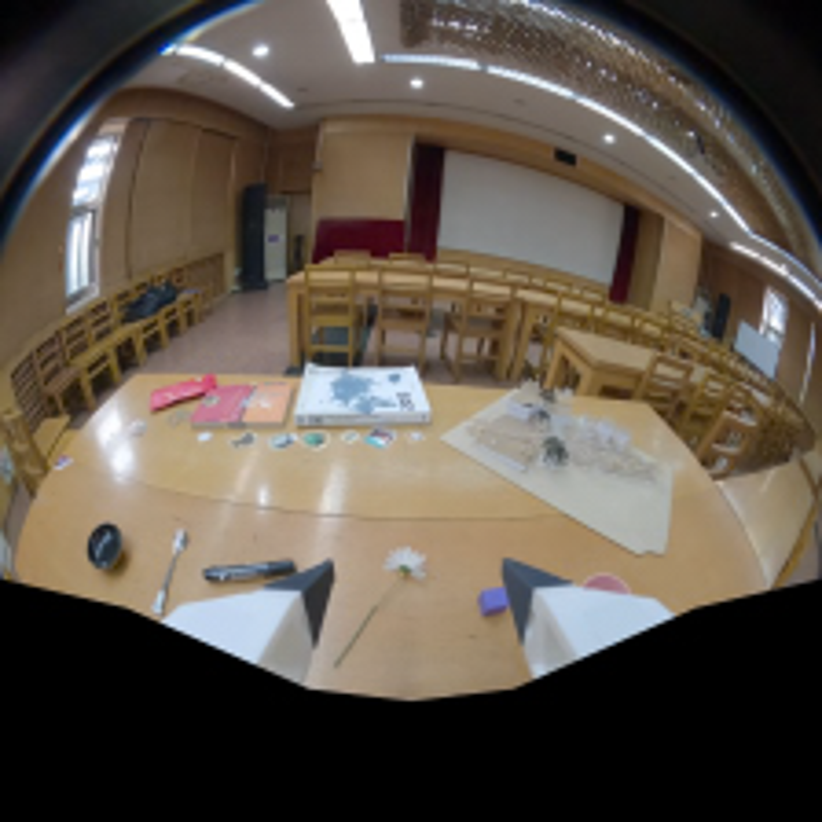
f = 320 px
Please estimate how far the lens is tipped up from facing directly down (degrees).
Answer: roughly 57°
